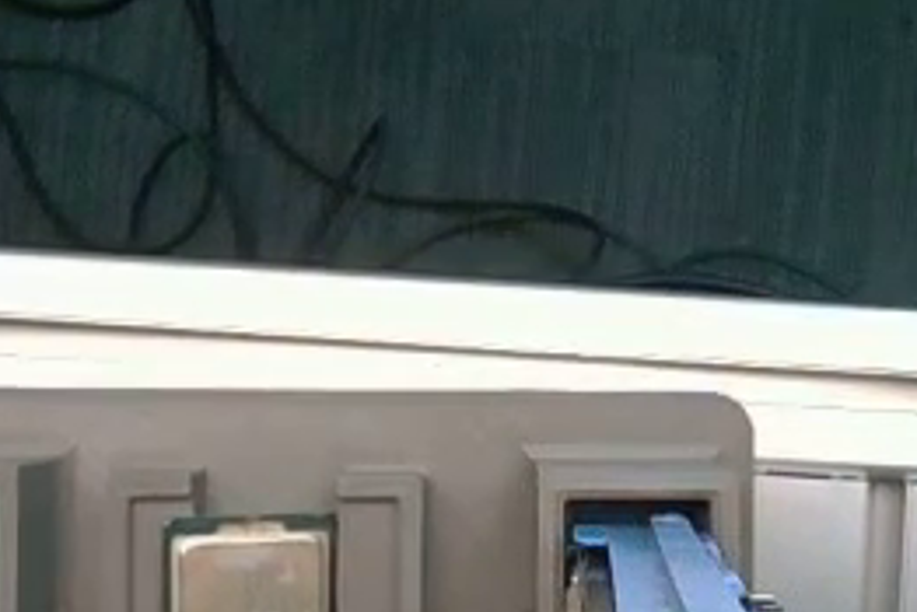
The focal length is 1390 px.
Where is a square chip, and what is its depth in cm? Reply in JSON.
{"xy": [250, 578], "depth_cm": 28.7}
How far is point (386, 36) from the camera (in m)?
1.151
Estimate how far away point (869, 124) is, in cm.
117.1
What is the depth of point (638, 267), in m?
1.156
